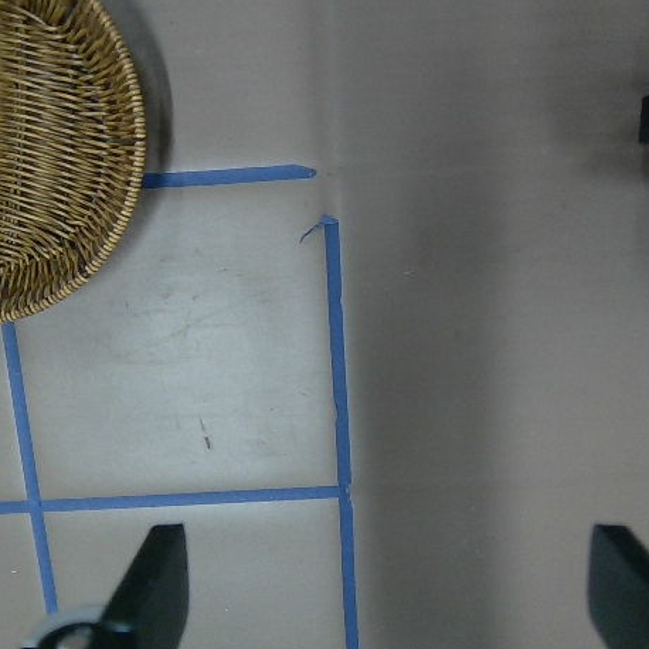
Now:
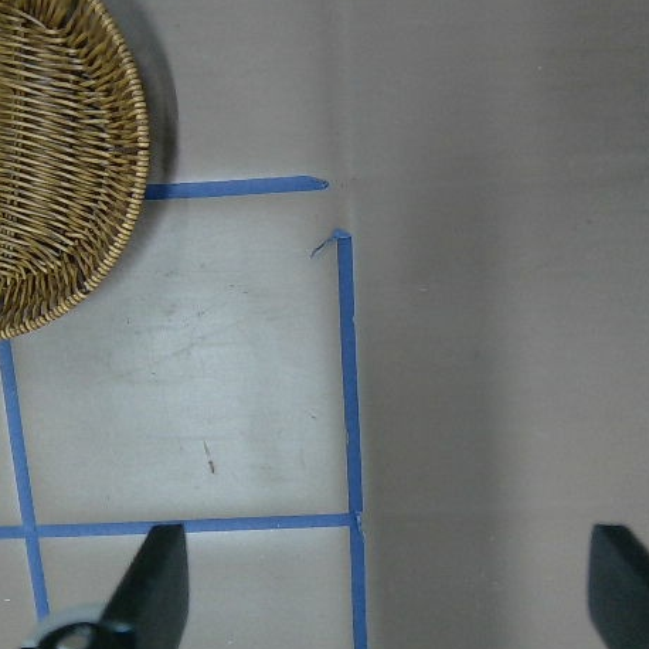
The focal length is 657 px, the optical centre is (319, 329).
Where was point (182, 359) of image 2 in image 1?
[178, 340]
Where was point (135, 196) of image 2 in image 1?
[132, 184]
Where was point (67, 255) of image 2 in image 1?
[68, 242]
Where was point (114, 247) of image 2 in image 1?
[113, 233]
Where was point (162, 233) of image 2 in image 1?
[158, 220]
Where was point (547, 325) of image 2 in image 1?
[524, 305]
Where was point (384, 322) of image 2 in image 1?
[370, 303]
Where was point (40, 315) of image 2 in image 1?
[43, 298]
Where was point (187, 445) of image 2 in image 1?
[184, 422]
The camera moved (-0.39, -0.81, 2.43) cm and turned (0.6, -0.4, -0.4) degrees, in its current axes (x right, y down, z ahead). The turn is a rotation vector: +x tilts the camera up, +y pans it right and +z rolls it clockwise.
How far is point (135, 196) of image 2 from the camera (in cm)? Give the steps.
In image 1: (132, 184)
Lens distortion: small
With the camera's turn undone = (132, 184) rotated by (-0.6, 0.4, 0.4) degrees = (138, 190)
Parallax in y = 190 − 196 = -6 px, too small to triangulate
Estimated depth ≈ 39.7 cm
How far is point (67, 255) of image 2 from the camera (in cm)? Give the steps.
In image 1: (68, 242)
Lens distortion: small
With the camera's turn undone = (68, 242) rotated by (-0.6, 0.4, 0.4) degrees = (74, 247)
Parallax in y = 247 − 255 = -8 px, too small to triangulate
Estimated depth ≈ 43.4 cm
